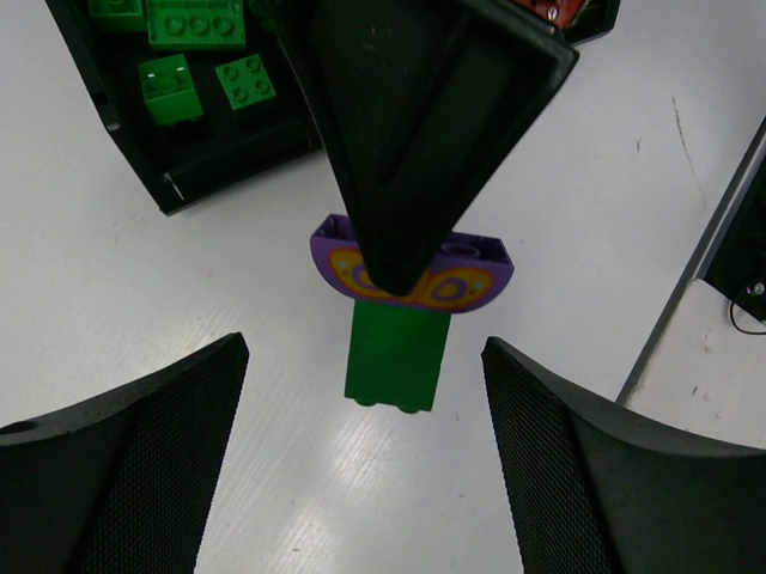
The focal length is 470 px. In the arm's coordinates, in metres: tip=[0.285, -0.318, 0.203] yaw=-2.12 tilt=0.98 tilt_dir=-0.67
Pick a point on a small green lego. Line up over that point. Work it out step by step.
Small green lego: at (397, 341)
Going straight down, the gripper lands at: (359, 344)
Offset right in the image ≈ 0.013 m
Offset up in the image ≈ 0.001 m
Image right, in the arm's axes = (cos(yaw), sin(yaw)) = (cos(-2.12), sin(-2.12)) = (-0.522, -0.853)
Image up, in the arm's axes = (-sin(yaw), cos(yaw)) = (0.853, -0.522)
Move = offset right · image right + offset up · image up = 0.013 · (-0.522, -0.853) + 0.001 · (0.853, -0.522) = (-0.006, -0.012) m
Goal = tip + move = (0.285, -0.318) + (-0.006, -0.012) = (0.279, -0.330) m
Length of the move = √((-0.006)² + (-0.012)²) = 0.013 m
Lined up to begin with (within 0.02 m)? 0.013 < 0.02, so yes
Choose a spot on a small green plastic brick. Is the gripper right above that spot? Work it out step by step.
Small green plastic brick: at (171, 98)
Going straight down, the gripper lands at: (359, 344)
Offset right in the image ≈ -0.106 m
Offset up in the image ≈ 0.151 m
Image right, in the arm's axes = (cos(yaw), sin(yaw)) = (cos(-2.12), sin(-2.12)) = (-0.522, -0.853)
Image up, in the arm's axes = (-sin(yaw), cos(yaw)) = (0.853, -0.522)
Move = offset right · image right + offset up · image up = -0.106 · (-0.522, -0.853) + 0.151 · (0.853, -0.522) = (0.184, 0.012) m
Goal = tip + move = (0.285, -0.318) + (0.184, 0.012) = (0.469, -0.306) m
Length of the move = √(0.184² + 0.012²) = 0.184 m
Lined up (within 0.02 m)? 0.184 ≥ 0.02, so no
